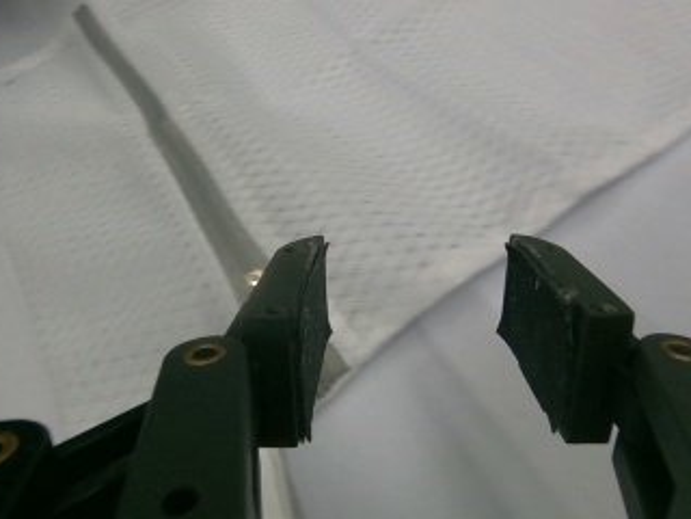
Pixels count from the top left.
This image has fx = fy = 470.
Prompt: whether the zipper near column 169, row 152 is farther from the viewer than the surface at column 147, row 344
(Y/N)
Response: Y

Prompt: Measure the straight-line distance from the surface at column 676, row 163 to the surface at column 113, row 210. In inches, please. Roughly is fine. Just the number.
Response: 9

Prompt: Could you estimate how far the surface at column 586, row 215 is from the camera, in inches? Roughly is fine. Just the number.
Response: 7

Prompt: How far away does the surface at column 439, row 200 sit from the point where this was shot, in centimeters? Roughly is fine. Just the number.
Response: 18

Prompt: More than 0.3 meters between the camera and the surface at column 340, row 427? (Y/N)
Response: N

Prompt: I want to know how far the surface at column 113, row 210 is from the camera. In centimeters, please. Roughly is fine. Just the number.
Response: 22

